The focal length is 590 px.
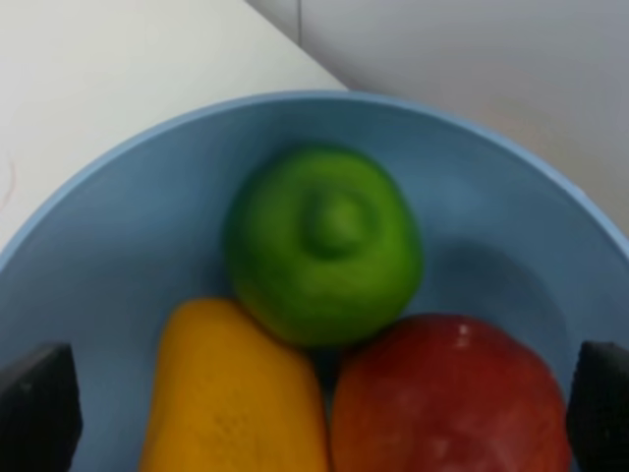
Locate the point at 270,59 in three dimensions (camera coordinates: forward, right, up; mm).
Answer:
(339, -24, 103)

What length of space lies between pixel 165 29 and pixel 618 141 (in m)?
0.248

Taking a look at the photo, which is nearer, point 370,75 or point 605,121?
point 605,121

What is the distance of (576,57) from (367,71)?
132mm

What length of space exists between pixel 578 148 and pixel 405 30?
0.102m

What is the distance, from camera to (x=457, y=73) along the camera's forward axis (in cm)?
29.4

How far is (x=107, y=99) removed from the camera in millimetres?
326

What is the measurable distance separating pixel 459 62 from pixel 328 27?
9.1cm

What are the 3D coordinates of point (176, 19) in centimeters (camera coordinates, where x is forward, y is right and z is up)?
(35.1, -8.0, 13.0)

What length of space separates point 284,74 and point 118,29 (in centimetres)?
10.2

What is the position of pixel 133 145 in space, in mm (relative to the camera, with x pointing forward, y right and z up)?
(212, -64, 34)

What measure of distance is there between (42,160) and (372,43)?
0.185 m

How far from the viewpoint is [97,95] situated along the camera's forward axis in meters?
0.327

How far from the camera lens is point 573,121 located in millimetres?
265

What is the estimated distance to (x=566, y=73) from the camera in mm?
248

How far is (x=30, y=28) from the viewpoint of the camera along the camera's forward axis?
34.8cm

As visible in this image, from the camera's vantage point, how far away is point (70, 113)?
32.2 centimetres

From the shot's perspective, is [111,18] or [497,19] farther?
[111,18]

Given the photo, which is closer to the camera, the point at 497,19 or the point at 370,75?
the point at 497,19

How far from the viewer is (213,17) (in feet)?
1.156

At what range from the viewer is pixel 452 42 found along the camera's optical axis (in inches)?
11.10
